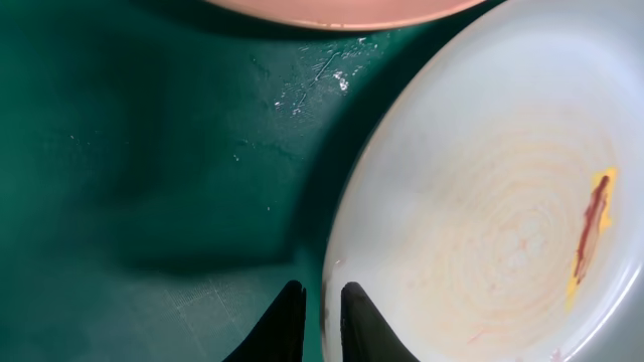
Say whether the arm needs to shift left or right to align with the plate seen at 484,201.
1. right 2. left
1. right
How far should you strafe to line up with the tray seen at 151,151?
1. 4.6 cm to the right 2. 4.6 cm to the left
2. 4.6 cm to the left
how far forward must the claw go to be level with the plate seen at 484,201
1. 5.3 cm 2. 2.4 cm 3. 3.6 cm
3. 3.6 cm
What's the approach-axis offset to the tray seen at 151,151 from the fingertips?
1.2 cm
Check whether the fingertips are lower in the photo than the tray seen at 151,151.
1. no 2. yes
2. yes
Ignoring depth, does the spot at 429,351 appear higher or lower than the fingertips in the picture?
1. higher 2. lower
2. lower
